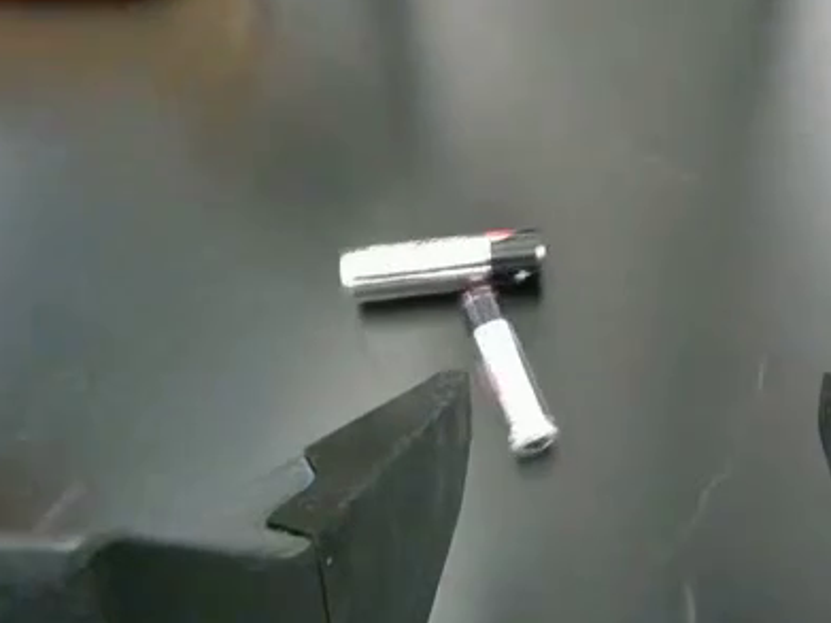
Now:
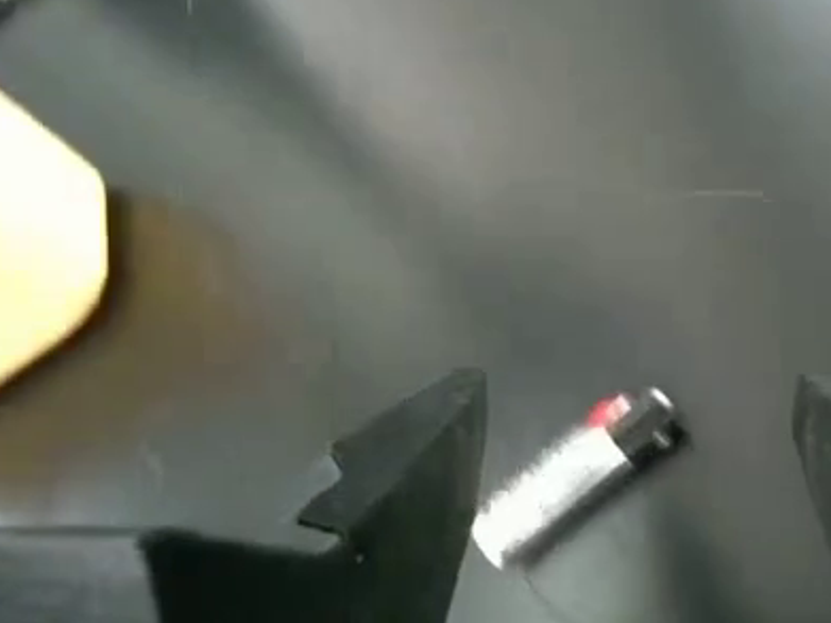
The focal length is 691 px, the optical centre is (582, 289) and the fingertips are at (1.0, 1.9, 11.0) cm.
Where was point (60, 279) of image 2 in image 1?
out of view
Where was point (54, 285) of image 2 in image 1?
out of view
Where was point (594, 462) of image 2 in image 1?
[464, 261]
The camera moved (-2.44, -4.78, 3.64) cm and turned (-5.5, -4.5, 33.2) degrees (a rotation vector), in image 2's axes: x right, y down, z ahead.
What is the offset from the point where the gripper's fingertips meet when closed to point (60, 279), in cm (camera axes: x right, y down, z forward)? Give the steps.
Match in image 1: out of view, so can't triangulate
Depth: about 25.0 cm
Right of the camera: about -19.1 cm
Down from the camera: about -0.4 cm
From the fingertips = (right, down, depth) - fingertips = (-19.1, -0.4, 25.0) - (1.0, 1.9, 11.0) = (-20.1, -2.3, 14.0) cm
If I closed now, would that point be between the fingertips? no
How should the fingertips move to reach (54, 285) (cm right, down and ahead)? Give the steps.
Match in image 1: out of view, so can't triangulate
Depth: about 24.9 cm
Right of the camera: about -19.3 cm
Down from the camera: about -0.1 cm
From the fingertips = (right, down, depth) - fingertips = (-19.3, -0.1, 24.9) - (1.0, 1.9, 11.0) = (-20.3, -2.0, 13.9) cm
If I closed now, would that point be between the fingertips? no
